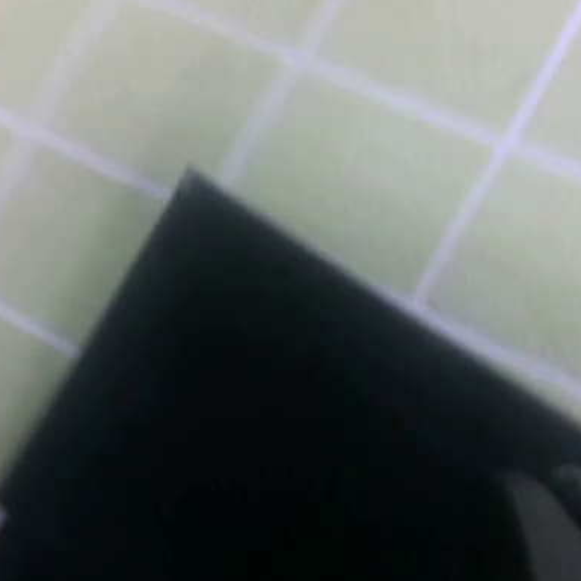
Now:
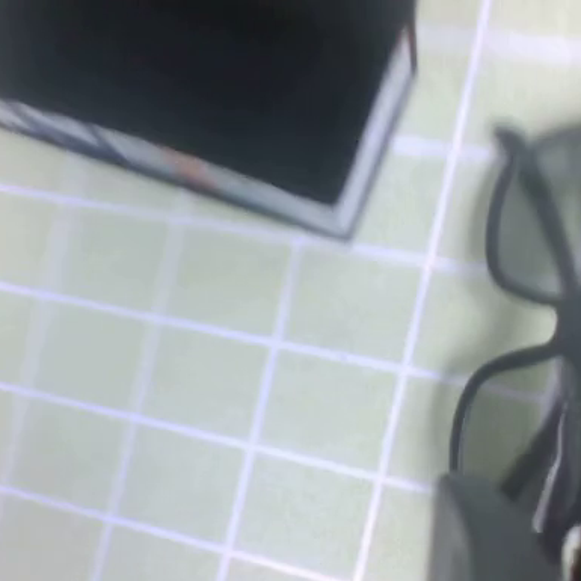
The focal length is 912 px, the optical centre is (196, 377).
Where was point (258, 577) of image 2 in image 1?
out of view
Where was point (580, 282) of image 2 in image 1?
out of view
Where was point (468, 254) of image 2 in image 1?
out of view
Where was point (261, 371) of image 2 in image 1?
out of view
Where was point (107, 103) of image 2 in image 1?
out of view
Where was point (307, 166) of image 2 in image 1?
out of view
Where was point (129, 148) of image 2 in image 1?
out of view
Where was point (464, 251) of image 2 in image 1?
out of view
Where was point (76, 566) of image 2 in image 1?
out of view
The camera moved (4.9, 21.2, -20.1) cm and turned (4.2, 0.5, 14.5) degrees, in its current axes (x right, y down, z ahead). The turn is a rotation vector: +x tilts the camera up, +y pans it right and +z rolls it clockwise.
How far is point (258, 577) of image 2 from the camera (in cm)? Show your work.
Match in image 1: out of view, so can't triangulate
Depth by eye ≈ 34.0 cm
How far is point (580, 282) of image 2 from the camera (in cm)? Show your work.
Match in image 1: out of view, so can't triangulate
Depth by eye ≈ 32.1 cm
